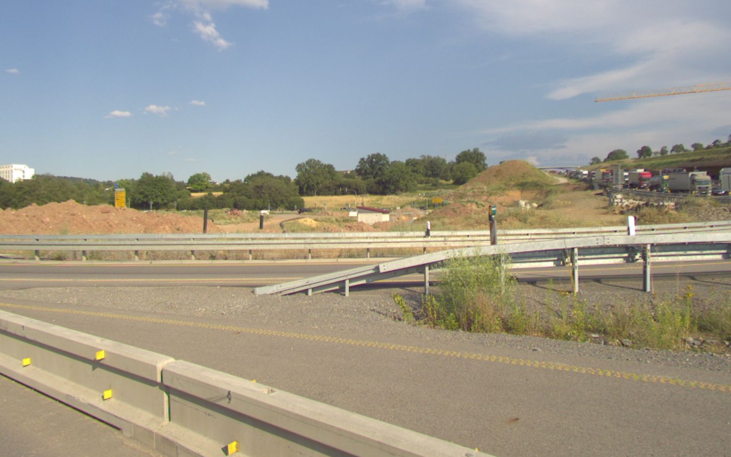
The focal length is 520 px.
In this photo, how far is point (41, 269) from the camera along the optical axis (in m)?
15.2

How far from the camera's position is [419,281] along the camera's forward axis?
11.0m

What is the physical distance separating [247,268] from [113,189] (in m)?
70.7

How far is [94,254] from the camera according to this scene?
19.9 metres

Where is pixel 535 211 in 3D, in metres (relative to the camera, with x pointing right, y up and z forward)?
(14.16, 1.41, 44.55)

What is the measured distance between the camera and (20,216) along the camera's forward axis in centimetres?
4667

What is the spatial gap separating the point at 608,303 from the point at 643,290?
1.20 meters

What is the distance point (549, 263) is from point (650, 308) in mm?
1710

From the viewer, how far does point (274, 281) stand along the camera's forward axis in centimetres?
1127

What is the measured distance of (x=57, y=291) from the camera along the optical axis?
9.73 meters

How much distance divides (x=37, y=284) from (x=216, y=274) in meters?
4.01

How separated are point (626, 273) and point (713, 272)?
1688 millimetres

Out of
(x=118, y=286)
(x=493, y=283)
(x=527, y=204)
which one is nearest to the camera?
(x=493, y=283)

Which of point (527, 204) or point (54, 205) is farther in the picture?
point (54, 205)

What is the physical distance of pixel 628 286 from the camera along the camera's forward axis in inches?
399

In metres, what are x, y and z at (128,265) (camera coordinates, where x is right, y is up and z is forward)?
(-7.65, -1.16, 16.54)

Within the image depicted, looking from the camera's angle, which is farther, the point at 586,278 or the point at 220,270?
the point at 220,270

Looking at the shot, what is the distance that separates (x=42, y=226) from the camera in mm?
40890

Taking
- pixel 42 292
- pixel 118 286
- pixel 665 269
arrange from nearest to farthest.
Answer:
1. pixel 42 292
2. pixel 118 286
3. pixel 665 269

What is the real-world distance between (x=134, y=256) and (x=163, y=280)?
955cm

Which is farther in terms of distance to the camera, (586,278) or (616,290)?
(586,278)

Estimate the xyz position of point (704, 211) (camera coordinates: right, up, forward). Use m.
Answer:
(30.20, 1.55, 48.21)

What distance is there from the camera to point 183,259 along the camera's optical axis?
1967cm
